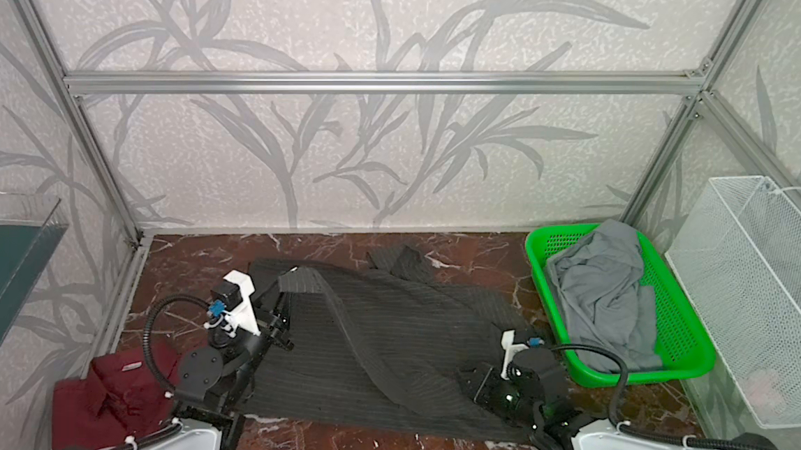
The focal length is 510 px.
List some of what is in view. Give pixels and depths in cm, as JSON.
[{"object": "aluminium cage frame", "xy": [75, 88], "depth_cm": 96.5}]
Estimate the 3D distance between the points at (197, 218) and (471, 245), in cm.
67.1
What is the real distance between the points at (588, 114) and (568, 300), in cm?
38.5
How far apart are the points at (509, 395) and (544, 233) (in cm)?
46.0
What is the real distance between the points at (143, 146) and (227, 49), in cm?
30.4
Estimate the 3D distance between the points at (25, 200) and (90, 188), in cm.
22.7
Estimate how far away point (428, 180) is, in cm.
118.6
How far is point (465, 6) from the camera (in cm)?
89.2
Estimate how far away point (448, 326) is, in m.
1.063
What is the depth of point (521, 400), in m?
0.740
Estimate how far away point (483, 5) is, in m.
0.888
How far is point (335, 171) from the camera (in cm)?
115.9
